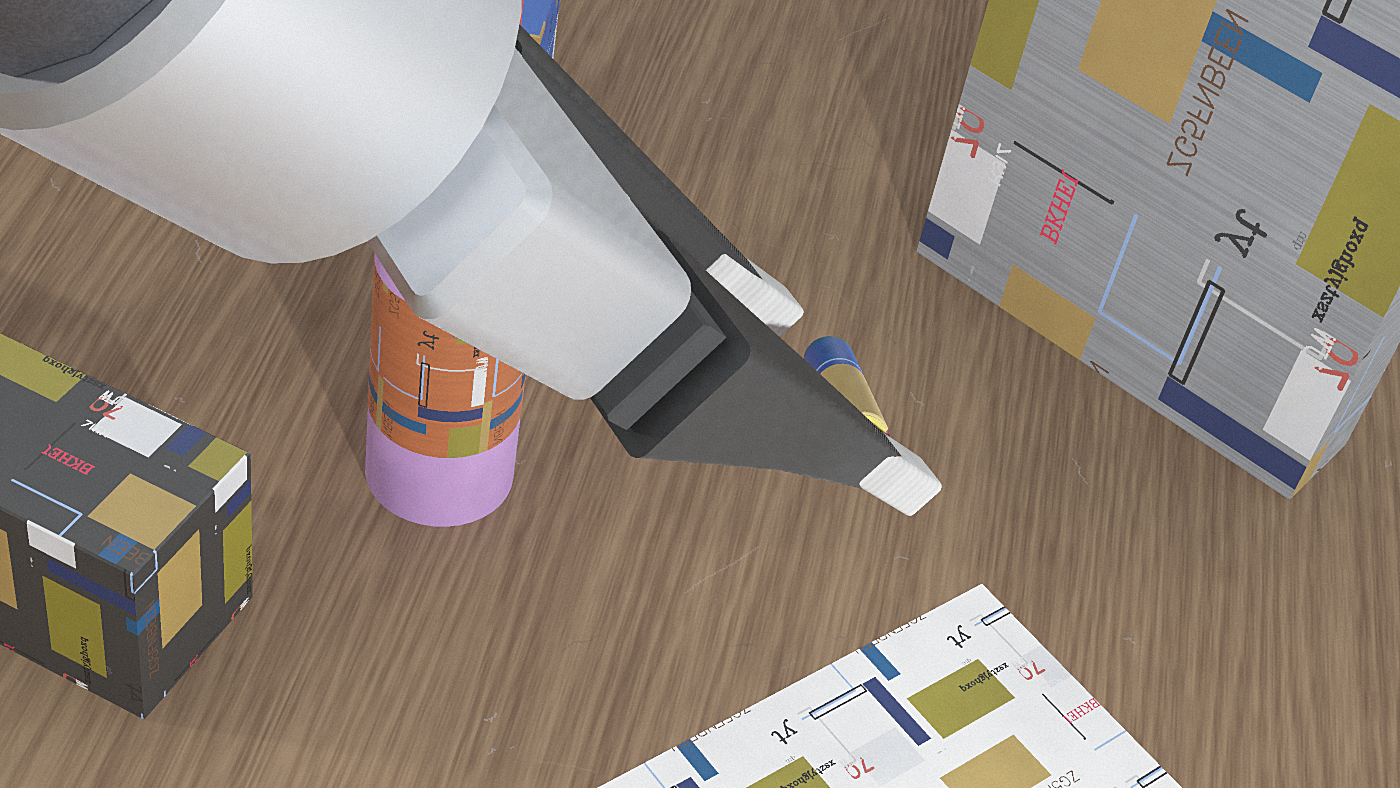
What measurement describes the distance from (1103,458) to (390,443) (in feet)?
1.029

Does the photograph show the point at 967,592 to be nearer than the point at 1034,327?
Yes

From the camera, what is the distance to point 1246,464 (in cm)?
90.2

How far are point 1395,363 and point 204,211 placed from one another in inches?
32.36

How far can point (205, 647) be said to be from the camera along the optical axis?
0.755 metres

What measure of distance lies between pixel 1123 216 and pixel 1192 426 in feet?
0.335

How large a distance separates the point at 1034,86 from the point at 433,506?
31.4cm

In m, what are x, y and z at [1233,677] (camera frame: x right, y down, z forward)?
(0.213, 0.113, 0.820)

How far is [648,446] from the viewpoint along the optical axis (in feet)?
0.943

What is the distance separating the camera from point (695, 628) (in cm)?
79.8

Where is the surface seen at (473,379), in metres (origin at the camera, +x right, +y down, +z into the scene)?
(-0.084, -0.005, 0.760)

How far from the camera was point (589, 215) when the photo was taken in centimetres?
26.0

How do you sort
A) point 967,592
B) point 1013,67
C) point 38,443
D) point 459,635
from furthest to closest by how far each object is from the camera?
point 1013,67 > point 967,592 > point 459,635 > point 38,443

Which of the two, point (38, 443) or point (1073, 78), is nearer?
point (38, 443)

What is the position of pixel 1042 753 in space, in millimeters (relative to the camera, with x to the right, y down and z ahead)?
(130, 136, 779)

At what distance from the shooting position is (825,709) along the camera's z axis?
779 millimetres

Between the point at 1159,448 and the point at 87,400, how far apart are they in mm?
457

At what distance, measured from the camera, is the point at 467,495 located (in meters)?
0.807

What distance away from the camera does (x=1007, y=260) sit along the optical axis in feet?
3.087

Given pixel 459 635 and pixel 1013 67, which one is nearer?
pixel 459 635

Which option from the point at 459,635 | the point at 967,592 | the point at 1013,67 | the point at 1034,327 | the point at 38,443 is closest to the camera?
the point at 38,443

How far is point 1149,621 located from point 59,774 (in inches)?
16.69

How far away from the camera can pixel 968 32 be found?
3.665ft
